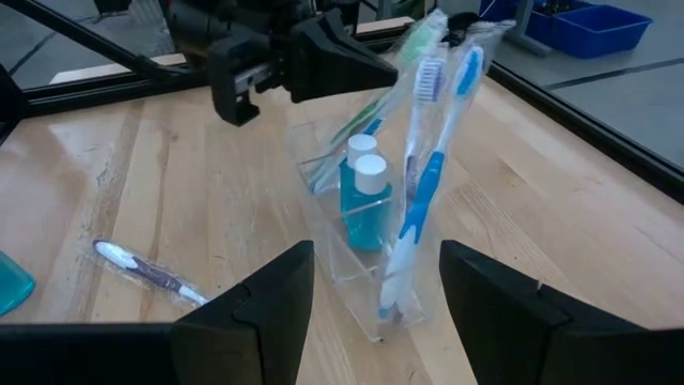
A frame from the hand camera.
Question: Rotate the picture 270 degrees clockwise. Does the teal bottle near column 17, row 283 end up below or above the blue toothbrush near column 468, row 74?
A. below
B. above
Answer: A.

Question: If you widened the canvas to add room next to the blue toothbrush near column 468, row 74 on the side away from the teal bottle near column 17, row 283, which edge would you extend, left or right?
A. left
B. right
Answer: B.

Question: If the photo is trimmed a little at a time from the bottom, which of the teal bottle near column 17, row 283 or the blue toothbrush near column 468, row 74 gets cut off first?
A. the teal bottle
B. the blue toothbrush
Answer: A.

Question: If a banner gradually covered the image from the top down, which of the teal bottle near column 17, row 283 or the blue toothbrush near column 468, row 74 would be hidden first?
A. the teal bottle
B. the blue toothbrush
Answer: B.

